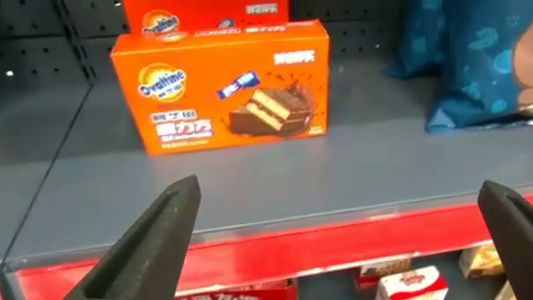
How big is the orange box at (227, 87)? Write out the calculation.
Actual span ≈ 17.4 cm
Edge pixels: (124, 96), (327, 80)
Apparent span = √((327 - 124)² + (96 - 80)²) = 204 px
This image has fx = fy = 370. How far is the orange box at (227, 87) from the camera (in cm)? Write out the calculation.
Depth = focal length · actual span / apparent span = 370 · 17.4 / 204 = 31.6 cm
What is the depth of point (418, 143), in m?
0.369
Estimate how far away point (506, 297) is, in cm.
61.3
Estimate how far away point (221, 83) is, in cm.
31.3
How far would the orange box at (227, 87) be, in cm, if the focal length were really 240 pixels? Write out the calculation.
Depth = focal length · actual span / apparent span = 240 · 17.4 / 204 = 20.5 cm
